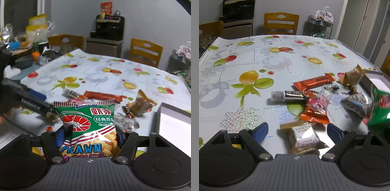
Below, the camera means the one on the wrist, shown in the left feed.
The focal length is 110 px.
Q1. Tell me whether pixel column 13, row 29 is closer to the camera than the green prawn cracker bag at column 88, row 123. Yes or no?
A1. no

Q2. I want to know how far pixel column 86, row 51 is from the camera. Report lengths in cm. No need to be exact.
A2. approx. 131 cm

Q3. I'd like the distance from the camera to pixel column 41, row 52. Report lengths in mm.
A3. approx. 645 mm

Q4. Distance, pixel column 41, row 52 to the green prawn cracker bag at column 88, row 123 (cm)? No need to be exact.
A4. approx. 72 cm

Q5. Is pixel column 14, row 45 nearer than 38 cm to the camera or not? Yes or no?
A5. no

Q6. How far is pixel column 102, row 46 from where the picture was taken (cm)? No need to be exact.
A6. approx. 119 cm

